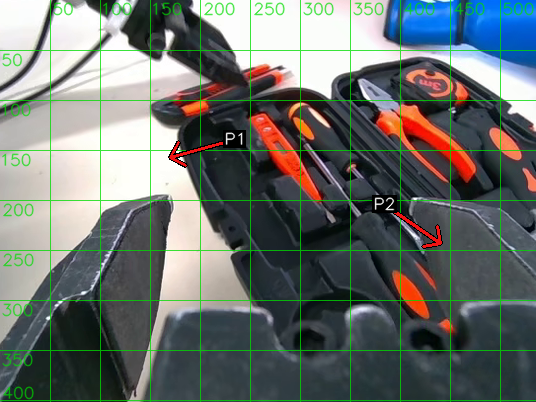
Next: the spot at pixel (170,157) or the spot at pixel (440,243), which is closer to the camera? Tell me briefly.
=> Looks like the spot at pixel (440,243).
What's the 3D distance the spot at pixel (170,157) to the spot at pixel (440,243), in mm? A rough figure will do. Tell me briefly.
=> They're about 267 mm apart.
